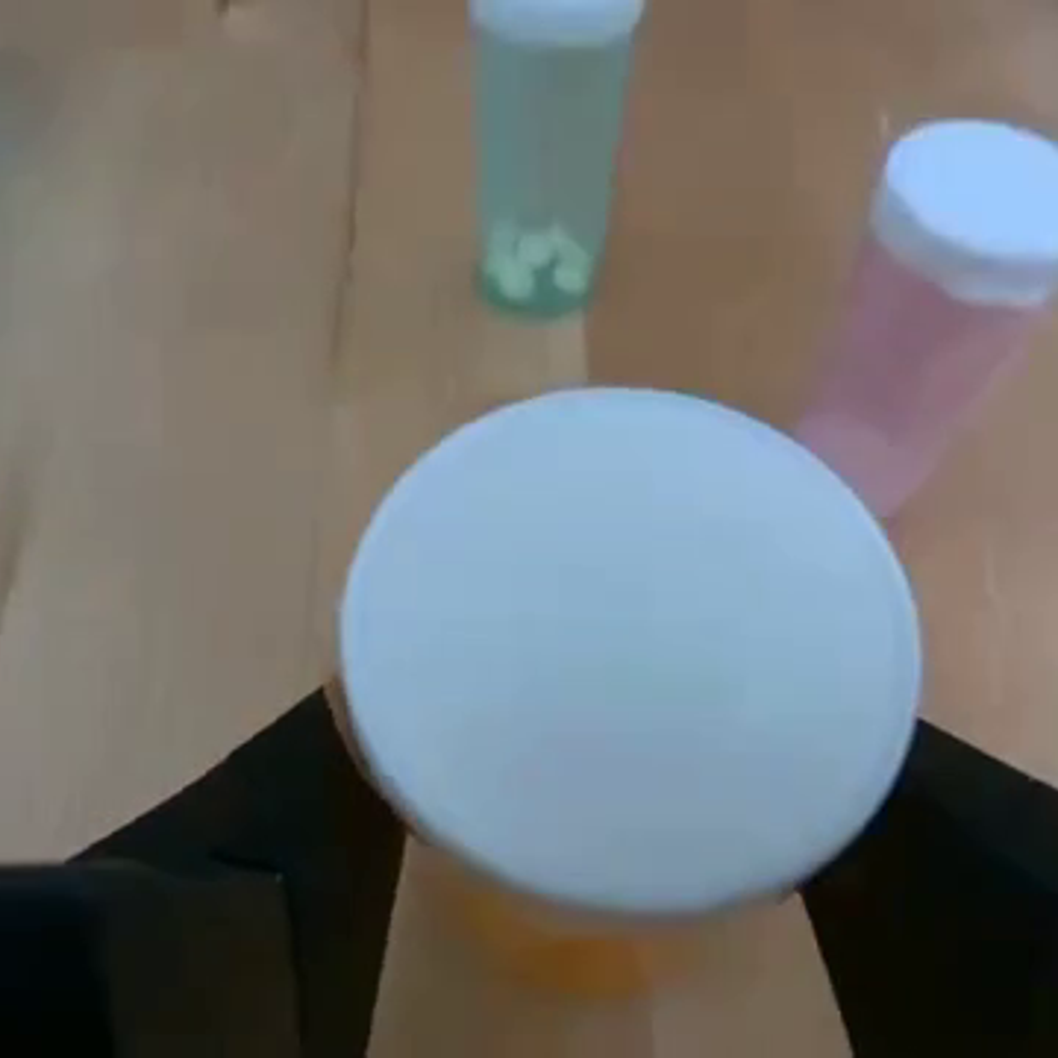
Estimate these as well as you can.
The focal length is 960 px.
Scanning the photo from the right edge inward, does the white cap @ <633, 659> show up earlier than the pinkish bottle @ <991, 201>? no
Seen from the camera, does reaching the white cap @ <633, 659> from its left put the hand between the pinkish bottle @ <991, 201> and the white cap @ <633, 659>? no
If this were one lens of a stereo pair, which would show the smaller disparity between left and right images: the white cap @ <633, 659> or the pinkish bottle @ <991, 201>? the pinkish bottle
